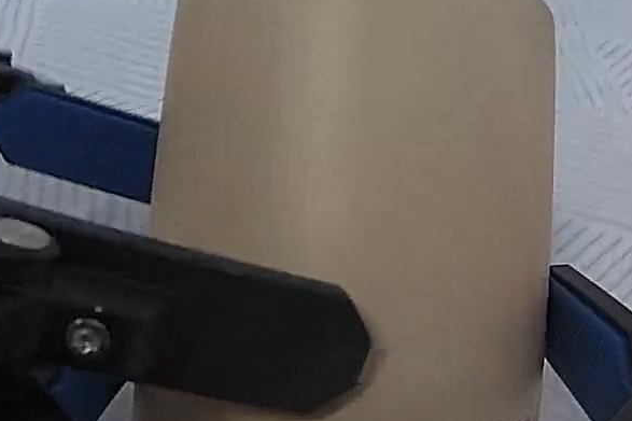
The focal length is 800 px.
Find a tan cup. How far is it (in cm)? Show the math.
Location: (362, 104)
Edges: (153, 226), (548, 247)
Size in pixels = √((548 - 153)² + (247 - 226)²) = 396 px
Real size ≈ 6.1 cm
Distance from the camera = focal length · real size / size in pixels = 800 · 6.1 / 396 = 12.3 cm
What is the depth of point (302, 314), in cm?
9.2
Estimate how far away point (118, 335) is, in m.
0.085
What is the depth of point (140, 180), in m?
0.174
